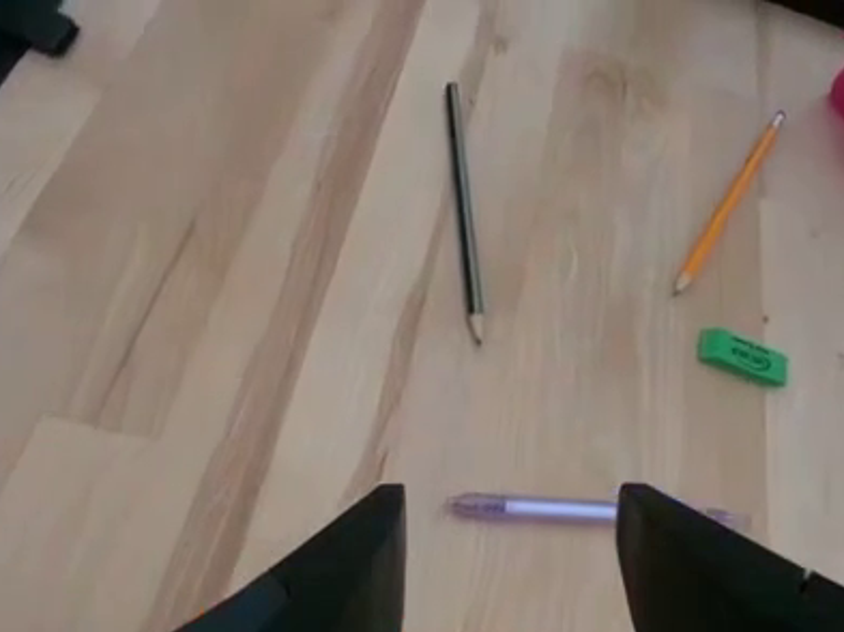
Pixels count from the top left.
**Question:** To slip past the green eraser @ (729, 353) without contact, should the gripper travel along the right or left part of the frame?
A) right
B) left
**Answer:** B

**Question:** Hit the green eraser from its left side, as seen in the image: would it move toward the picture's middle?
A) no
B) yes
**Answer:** A

